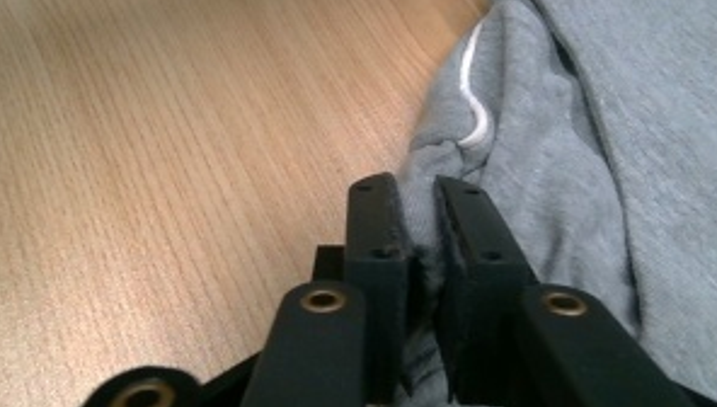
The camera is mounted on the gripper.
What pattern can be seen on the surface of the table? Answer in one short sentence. It has a fine, streaky wood-grain pattern.
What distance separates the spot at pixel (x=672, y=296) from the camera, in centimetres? 10.0 centimeters
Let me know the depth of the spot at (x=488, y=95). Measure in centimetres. 12.6 centimeters
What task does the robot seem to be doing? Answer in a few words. Gripping or handling a garment
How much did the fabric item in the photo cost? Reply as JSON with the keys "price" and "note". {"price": null, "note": "The photo can't show what it cost."}
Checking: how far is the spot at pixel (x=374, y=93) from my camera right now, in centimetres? 14.1 centimeters
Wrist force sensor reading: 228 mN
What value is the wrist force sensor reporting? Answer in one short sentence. The wrist force sensor reads 228 mN.
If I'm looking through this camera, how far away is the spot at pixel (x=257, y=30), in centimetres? 14.7 centimeters
